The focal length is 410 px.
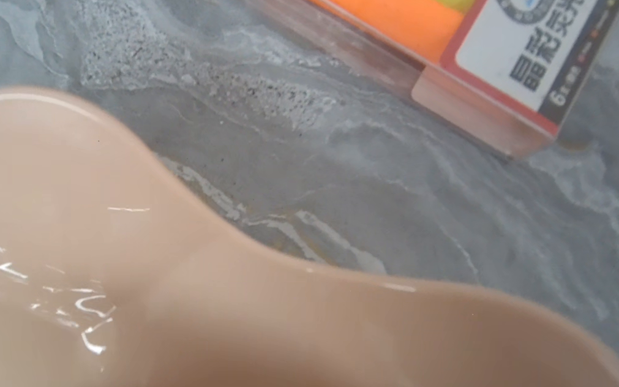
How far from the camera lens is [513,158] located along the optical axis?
0.542 feet

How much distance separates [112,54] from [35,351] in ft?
0.327

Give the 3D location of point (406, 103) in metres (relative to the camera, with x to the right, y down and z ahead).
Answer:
(0.030, -0.028, 0.163)

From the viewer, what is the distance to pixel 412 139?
0.524 feet

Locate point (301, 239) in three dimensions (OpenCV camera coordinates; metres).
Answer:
(-0.004, 0.014, 0.139)

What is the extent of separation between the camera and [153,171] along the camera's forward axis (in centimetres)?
7.4

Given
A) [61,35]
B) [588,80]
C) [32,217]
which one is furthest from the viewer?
[588,80]

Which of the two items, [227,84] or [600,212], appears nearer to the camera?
[227,84]

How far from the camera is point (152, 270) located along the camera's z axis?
82 millimetres

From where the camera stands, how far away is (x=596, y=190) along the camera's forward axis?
17.1 cm

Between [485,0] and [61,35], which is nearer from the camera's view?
[61,35]

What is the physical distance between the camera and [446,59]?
0.150m

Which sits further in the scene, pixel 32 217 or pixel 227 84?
pixel 227 84

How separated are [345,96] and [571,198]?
0.260 feet

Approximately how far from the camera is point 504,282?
154mm

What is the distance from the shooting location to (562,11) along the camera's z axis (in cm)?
16.3

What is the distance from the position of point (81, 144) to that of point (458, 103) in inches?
4.89

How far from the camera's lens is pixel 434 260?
0.150m

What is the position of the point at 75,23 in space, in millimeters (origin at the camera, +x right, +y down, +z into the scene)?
(-84, -58, 139)

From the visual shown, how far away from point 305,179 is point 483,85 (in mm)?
57

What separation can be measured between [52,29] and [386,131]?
4.81 inches

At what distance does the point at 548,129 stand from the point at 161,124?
117 mm

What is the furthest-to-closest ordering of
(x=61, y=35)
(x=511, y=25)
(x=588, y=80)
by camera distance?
(x=588, y=80) > (x=511, y=25) > (x=61, y=35)
